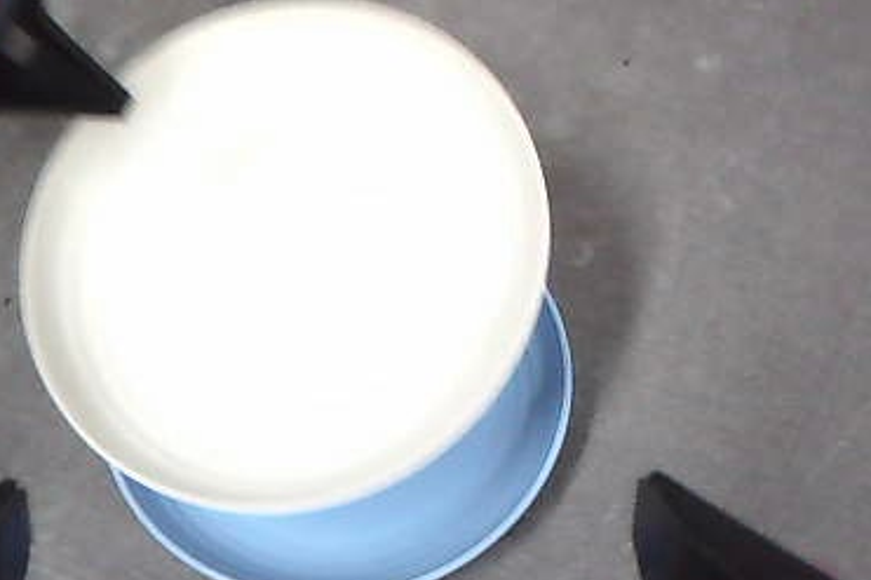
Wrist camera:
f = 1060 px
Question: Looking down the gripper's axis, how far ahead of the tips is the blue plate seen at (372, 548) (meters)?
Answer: Roughly 0.246 m ahead of the tips.

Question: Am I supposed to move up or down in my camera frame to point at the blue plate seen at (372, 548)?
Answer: Move down in the image.

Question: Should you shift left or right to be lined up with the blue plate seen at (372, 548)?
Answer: For the blue plate seen at (372, 548), it's right.

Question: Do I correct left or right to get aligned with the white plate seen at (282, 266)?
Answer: Left, I think.

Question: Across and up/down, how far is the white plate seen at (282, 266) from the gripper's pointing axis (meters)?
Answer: Go 0.018 m left and 0.072 m down.

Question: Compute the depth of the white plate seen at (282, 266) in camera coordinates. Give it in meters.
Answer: 0.390 m, roughly.

